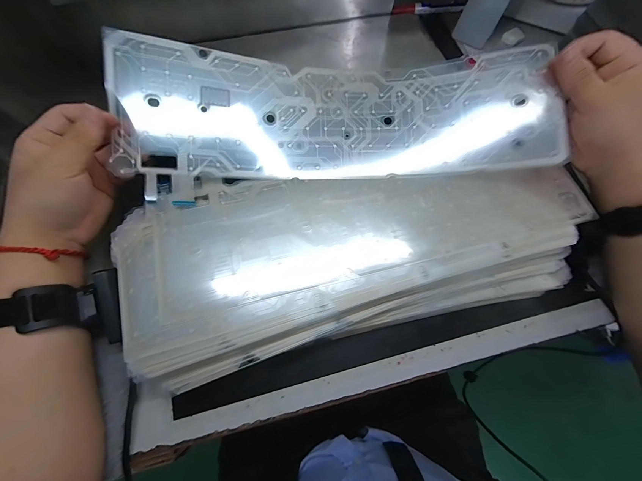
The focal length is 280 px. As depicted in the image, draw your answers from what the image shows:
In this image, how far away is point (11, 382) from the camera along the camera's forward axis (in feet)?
0.686

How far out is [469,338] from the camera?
30.0cm

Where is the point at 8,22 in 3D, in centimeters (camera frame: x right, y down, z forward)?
(-32.9, -22.9, 29.2)

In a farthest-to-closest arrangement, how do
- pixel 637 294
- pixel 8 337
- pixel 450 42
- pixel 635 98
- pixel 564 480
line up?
pixel 564 480 > pixel 450 42 > pixel 637 294 > pixel 635 98 > pixel 8 337

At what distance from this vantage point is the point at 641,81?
0.238m

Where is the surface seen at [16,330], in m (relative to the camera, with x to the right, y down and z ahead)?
(-0.233, 0.069, 0.213)

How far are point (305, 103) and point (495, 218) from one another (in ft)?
0.752

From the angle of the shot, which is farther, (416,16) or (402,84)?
(416,16)

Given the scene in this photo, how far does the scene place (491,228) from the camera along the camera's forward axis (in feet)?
0.907

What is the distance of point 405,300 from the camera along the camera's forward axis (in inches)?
10.72

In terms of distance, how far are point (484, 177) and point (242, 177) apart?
0.809ft

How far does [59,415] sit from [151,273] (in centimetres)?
12.8

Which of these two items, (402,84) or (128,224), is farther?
(402,84)

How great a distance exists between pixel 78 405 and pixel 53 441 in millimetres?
26

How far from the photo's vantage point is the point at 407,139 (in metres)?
0.297

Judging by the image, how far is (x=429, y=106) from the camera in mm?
297

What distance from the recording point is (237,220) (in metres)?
0.271

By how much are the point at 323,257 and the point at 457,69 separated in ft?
0.798

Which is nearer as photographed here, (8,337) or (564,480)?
(8,337)

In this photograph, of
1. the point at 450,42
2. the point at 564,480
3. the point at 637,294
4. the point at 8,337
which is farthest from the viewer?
the point at 564,480

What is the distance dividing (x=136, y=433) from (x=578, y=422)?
1.508 m

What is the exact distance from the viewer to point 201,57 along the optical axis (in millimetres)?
267

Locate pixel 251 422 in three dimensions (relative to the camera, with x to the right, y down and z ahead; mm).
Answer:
(-67, 175, 267)
